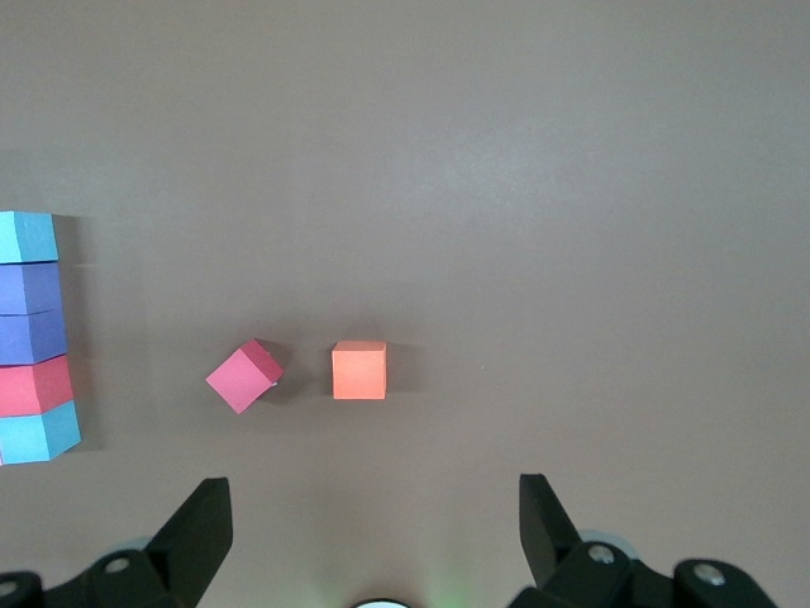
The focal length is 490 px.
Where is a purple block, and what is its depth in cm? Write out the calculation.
Position in the image: (29, 285)
Opposite edges: (29, 264), (31, 314)
Span in pixels = sqrt((31 - 29)**2 + (314 - 264)**2) = 50 px
Actual span ~ 5.9 cm
Depth = focal length * actual span / span in pixels = 490 * 5.9 / 50 = 57.8 cm
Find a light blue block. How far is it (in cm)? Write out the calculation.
Position in the image: (46, 436)
Opposite edges: (33, 415), (43, 459)
Span in pixels = sqrt((43 - 33)**2 + (459 - 415)**2) = 45 px
Actual span ~ 5.7 cm
Depth = focal length * actual span / span in pixels = 490 * 5.7 / 45 = 62.1 cm
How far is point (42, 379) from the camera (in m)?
0.60
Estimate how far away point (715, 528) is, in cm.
67.7
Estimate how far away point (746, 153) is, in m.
0.60
